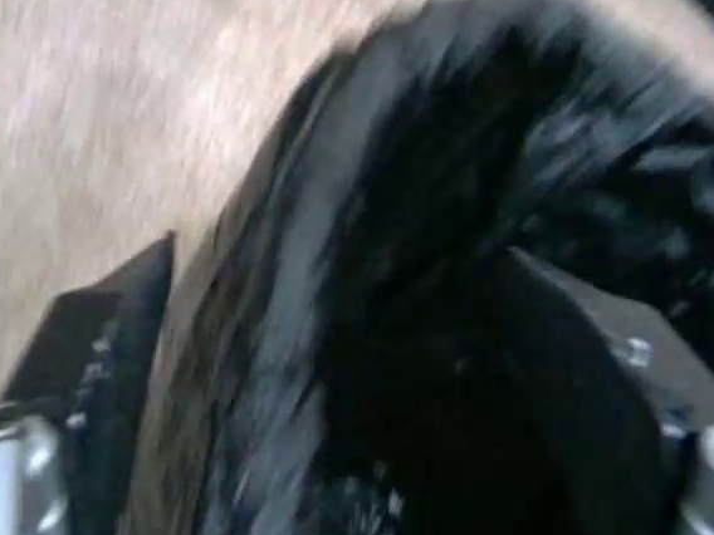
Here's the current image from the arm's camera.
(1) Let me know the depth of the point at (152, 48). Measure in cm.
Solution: 45.5
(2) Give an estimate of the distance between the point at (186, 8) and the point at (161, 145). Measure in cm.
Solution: 10.8
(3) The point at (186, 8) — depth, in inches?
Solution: 19.1
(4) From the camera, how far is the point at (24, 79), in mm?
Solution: 391
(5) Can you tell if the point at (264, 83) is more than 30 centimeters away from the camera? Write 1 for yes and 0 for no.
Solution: 1
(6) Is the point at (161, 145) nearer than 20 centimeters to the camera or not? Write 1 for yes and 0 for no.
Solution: 0
